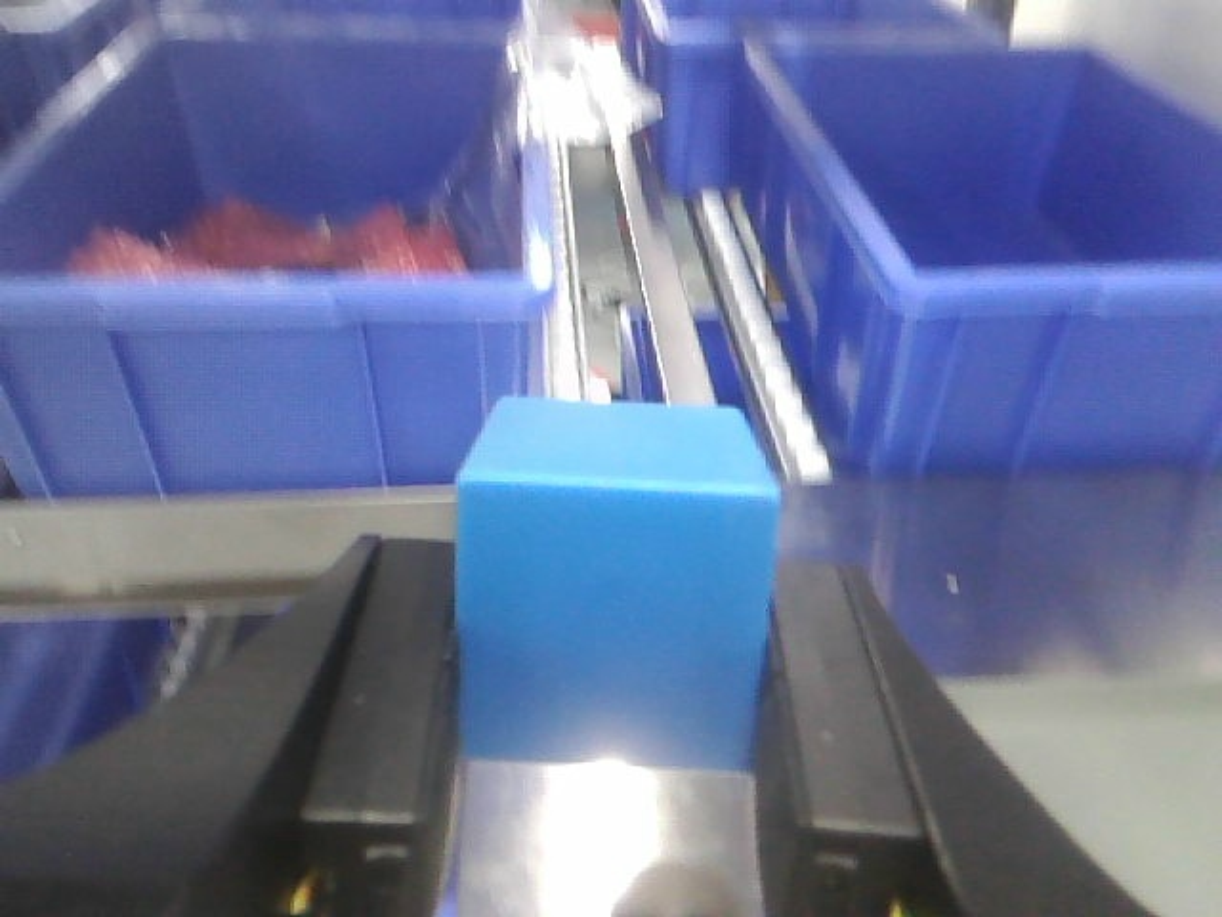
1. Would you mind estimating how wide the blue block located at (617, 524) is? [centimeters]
Looks like 3.4 cm.
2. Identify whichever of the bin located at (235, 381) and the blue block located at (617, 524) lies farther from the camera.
The farther one is the bin.
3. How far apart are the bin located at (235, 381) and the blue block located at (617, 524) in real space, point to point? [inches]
About 19.0 in, straight-line.
